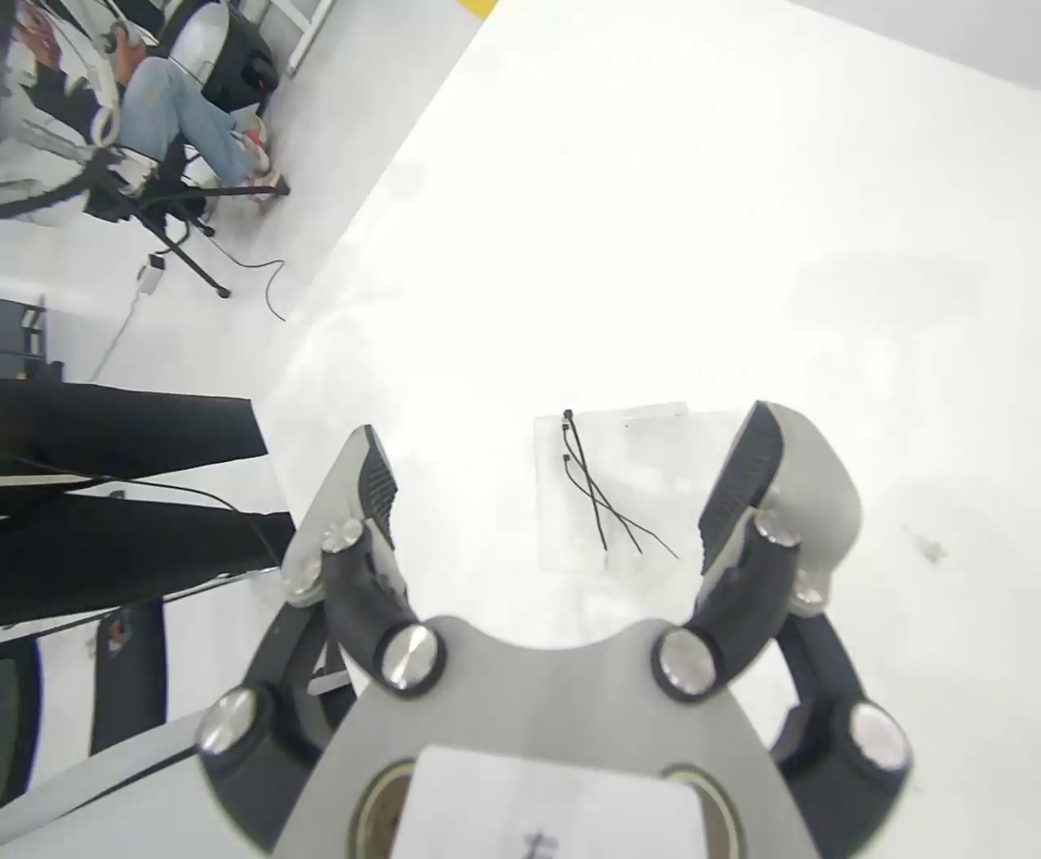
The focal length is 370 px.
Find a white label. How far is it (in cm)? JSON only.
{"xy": [472, 804], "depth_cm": 4.3}
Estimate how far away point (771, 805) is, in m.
0.046
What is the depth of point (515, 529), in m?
0.267
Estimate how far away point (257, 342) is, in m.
1.742
